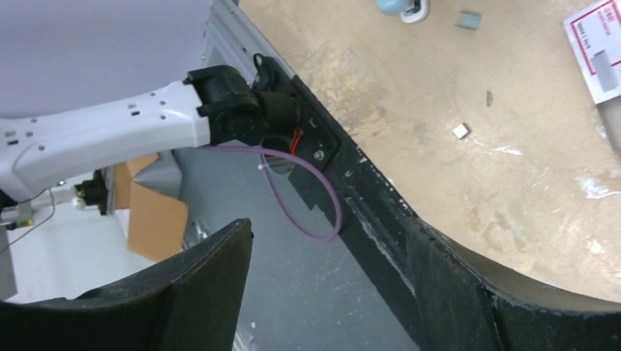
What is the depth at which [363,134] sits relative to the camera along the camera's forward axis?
0.440m

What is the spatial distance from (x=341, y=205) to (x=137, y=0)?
0.466 metres

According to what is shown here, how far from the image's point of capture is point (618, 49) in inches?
9.22

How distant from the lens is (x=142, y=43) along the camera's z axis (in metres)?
0.645

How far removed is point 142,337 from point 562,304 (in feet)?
0.253

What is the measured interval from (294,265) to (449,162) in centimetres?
30.9

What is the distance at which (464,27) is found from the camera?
0.327m

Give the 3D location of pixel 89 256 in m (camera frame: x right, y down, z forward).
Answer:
(-1.547, 0.566, 2.571)

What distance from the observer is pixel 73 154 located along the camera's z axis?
0.350 metres

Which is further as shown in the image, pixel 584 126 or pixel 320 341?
pixel 320 341

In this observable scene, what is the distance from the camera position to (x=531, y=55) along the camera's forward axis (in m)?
0.290

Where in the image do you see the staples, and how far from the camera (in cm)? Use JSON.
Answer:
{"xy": [469, 21], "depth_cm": 32.3}

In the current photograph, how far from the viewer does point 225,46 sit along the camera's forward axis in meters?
0.642

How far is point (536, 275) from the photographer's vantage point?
0.307 meters

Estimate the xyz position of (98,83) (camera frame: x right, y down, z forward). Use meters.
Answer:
(-0.375, -0.163, 0.656)

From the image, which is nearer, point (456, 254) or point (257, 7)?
point (456, 254)

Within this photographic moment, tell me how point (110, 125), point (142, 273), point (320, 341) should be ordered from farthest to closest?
point (320, 341) > point (110, 125) > point (142, 273)

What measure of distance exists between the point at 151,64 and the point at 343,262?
50.8 centimetres
